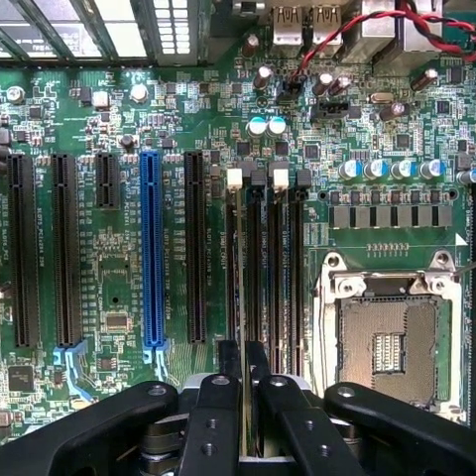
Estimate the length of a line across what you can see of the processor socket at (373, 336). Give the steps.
Real span ≈ 8.0 cm
Edges: (308, 337), (461, 335)
Apparent span = √((461 - 308)² + (337 - 335)²) = 153 px
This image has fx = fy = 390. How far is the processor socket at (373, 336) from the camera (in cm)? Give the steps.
Depth = focal length × real span / apparent span = 390 × 8.0 / 153 = 20.4 cm
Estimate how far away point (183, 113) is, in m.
0.189
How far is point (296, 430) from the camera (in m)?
0.083
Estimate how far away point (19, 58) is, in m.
0.177
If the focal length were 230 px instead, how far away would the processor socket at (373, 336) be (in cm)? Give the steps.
Depth = focal length × real span / apparent span = 230 × 8.0 / 153 = 12.0 cm
